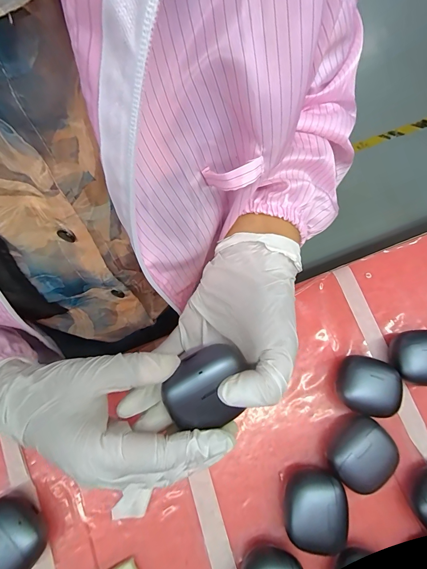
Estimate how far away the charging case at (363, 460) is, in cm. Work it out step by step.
Opposite edges: (337, 430), (391, 477)
True span ≈ 6.1 cm
Apparent span = √((391 − 337)² + (477 − 430)²) = 72 px
Focal length ≈ 300 px
Depth = focal length × true span ÷ apparent span = 300 × 6.1 ÷ 72 = 25.4 cm
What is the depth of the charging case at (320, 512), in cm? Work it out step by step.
Opposite edges: (318, 468), (318, 555)
True span ≈ 7.2 cm
Apparent span = 555 − 468 = 87 px
Depth = focal length × true span ÷ apparent span = 300 × 7.2 ÷ 87 = 24.8 cm
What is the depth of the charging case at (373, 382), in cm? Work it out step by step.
Opposite edges: (336, 387), (403, 387)
True span ≈ 6.2 cm
Apparent span = 403 − 336 = 67 px
Depth = focal length × true span ÷ apparent span = 300 × 6.2 ÷ 67 = 27.8 cm
